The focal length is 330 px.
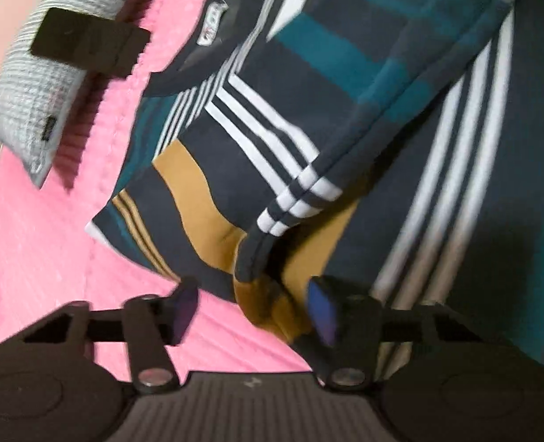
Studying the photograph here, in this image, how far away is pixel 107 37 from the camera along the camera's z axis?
1.069ft

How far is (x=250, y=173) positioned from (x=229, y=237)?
4.1cm

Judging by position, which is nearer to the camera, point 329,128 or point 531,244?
point 531,244

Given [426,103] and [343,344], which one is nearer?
[343,344]

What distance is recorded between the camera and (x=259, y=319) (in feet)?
0.581

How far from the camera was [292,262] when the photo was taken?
0.180m

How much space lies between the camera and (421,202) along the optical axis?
14.9 cm

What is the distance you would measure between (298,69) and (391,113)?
0.244ft

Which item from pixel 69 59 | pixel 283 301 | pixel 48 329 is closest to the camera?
pixel 48 329

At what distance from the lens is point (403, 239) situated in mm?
151

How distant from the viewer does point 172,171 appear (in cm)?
22.9

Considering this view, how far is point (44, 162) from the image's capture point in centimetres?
34.1

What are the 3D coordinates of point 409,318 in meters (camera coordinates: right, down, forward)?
(0.041, 0.029, 0.091)

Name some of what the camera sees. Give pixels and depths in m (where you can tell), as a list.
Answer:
- pink blanket [37,239]
- striped sweater [347,67]: 0.179 m
- grey checked pillow [32,93]: 0.320 m

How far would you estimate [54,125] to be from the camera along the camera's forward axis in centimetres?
33.8

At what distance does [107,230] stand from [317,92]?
19.7cm

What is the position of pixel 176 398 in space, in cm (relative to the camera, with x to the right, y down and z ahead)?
(-1.8, 3.5, 5.7)

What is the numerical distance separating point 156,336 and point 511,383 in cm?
8.7
